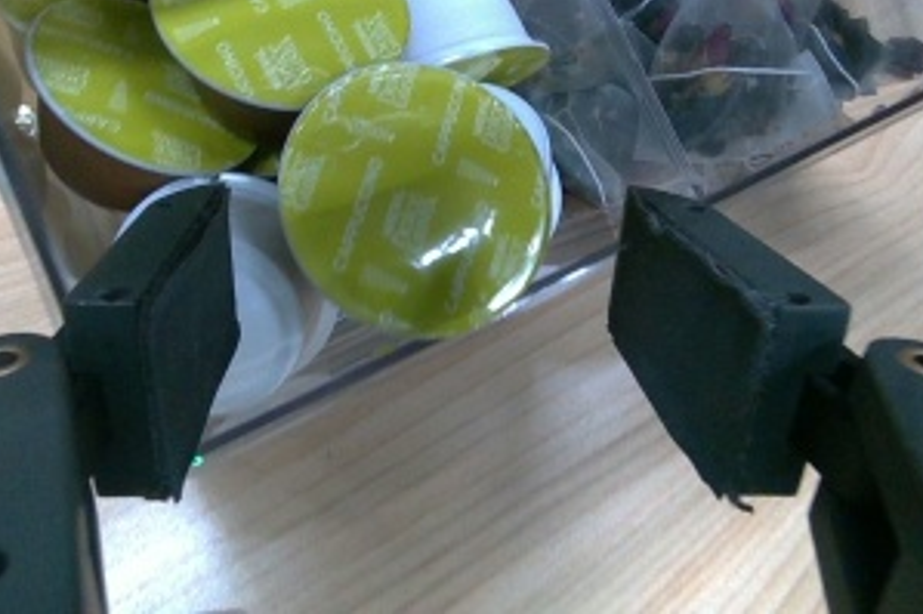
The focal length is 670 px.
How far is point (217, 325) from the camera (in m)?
0.096
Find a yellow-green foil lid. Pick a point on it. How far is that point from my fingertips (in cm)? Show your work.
Where the fingertips would meet: pixel (412, 215), depth ~ 10.8 cm
Yellow-green foil lid: pixel (412, 180), depth ~ 12.4 cm
Ahead = object depth - fingertip depth = 12.4 - 10.8 = 1.6 cm
Right of the fingertips ~ 0.1 cm
Down from the fingertips ~ -0.7 cm
Straight-line distance = sqrt(ahead**2 + right**2 + down**2) = sqrt(1.6**2 + 0.1**2 + (-0.7)**2) = 1.7 cm
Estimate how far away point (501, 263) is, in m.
0.126
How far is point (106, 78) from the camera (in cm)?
14.1
